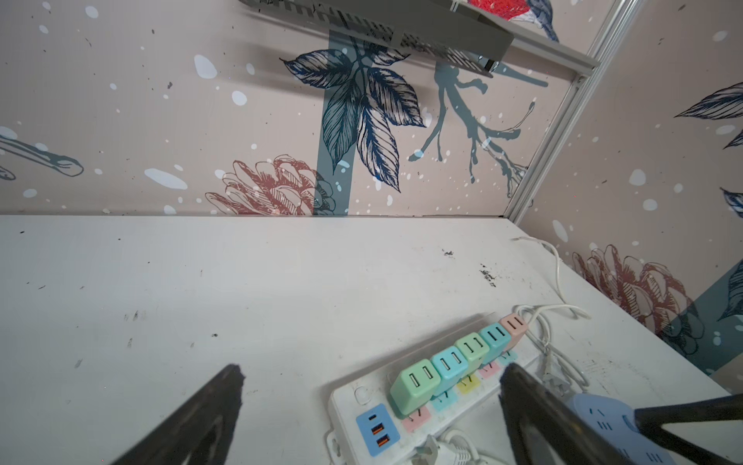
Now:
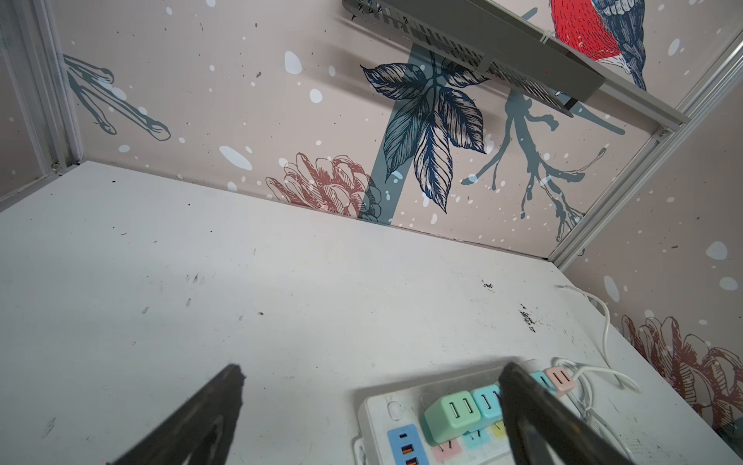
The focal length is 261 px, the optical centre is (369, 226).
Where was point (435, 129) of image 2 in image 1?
[372, 111]
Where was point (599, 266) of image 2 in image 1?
[547, 213]
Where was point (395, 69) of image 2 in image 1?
[317, 57]
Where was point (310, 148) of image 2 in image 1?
[246, 154]
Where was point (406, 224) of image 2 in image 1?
[363, 211]
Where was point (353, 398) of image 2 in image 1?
[322, 394]
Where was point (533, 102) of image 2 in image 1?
[459, 69]
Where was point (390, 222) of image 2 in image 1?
[347, 212]
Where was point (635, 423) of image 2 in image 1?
[589, 346]
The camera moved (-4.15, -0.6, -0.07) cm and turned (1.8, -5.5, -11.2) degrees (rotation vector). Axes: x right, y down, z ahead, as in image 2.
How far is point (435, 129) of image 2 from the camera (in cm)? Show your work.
Match in image 1: (372, 111)
Lens distortion: small, but non-square pixels can throw off triangulation
Estimated depth ≈ 56.9 cm
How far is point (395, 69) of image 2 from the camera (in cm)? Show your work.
Match in image 1: (317, 57)
Lens distortion: small, but non-square pixels can throw off triangulation
Estimated depth ≈ 49.5 cm
